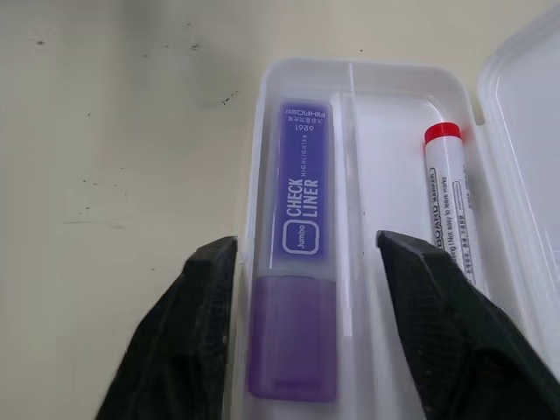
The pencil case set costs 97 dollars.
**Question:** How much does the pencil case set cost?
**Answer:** The pencil case set costs 97 dollars.

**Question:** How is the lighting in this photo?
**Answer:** Fairly even, slightly dim.

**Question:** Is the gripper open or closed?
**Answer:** The gripper is open, with its two fingers apart.

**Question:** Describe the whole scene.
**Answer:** A white plastic case sits on a pale, marked surface, with a purple highlighter in one compartment and a white marker with a red end in the other. Two dark gripper fingers reach in from the bottom, and another white plastic piece shows at the right edge.

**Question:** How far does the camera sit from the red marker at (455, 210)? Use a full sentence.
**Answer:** The depth of the red marker at (455, 210) is 4.9 inches.

